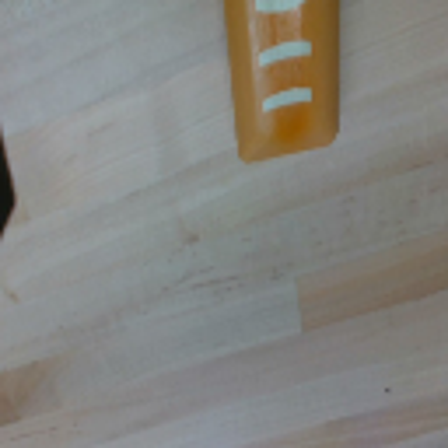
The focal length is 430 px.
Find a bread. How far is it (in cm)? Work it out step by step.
Location: (281, 75)
Opposite edges: (232, 80), (337, 80)
Apparent size = 337 − 232 = 105 px
Physical size ≈ 4.3 cm
Depth = focal length × physical size / apparent size = 430 × 4.3 / 105 = 17.6 cm
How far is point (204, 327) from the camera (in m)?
0.268
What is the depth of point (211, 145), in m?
0.216
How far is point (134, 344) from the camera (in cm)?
27.2
